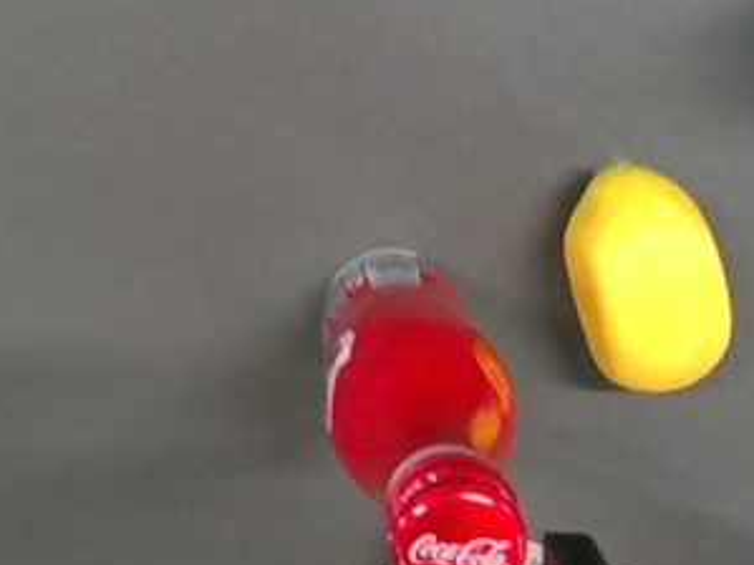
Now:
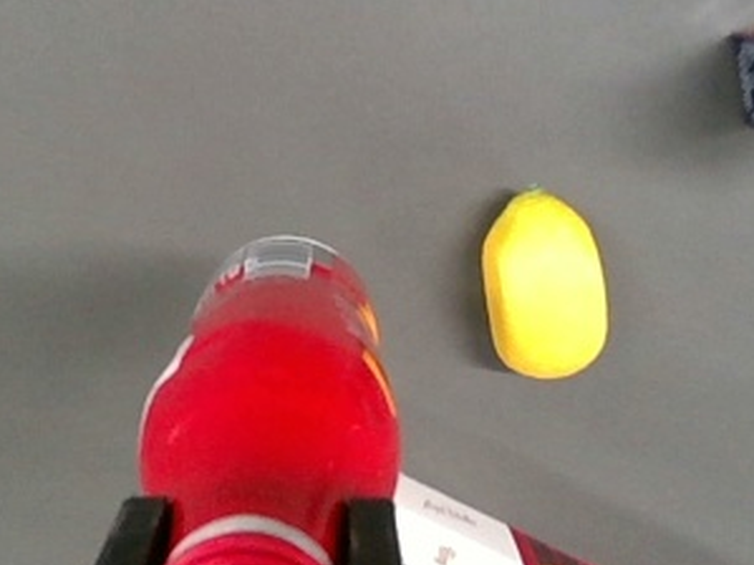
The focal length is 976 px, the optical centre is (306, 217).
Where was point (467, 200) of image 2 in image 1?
[535, 187]
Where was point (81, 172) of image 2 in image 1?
[75, 205]
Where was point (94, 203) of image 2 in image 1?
[94, 240]
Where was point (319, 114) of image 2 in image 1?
[347, 104]
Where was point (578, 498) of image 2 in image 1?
[715, 536]
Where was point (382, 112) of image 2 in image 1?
[422, 93]
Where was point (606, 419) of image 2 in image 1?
[738, 436]
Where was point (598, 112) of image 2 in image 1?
[682, 63]
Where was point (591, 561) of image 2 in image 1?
out of view
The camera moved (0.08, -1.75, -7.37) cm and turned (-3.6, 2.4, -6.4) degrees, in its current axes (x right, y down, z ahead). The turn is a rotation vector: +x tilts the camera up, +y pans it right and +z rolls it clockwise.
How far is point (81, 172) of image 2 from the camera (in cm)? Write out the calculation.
In image 1: (75, 205)
Lens distortion: small
Corrected for the turn = (75, 205) rotated by (3.6, -2.4, 6.4) degrees = (37, 115)
Parallax in y = 115 - 172 = -57 px
Pixels from centre = 115 - 217 = -102 px
Depth = (focal length × move down - pixels from centre × move ahead) / parallax = (976 × (-1.75) - (-102) × (-7.37)) / (-57) = (-1708 - 751.74) / (-57) = -2459.74 / (-57) = 43.2 cm
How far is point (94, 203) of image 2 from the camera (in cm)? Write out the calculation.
In image 1: (94, 240)
Lens distortion: small
Corrected for the turn = (94, 240) rotated by (3.6, -2.4, 6.4) degrees = (53, 152)
Parallax in y = 152 - 203 = -51 px
Pixels from centre = 152 - 217 = -65 px
Depth = (focal length × move down - pixels from centre × move ahead) / parallax = (976 × (-1.75) - (-65) × (-7.37)) / (-51) = (-1708 - 479.05) / (-51) = -2187.05 / (-51) = 42.9 cm
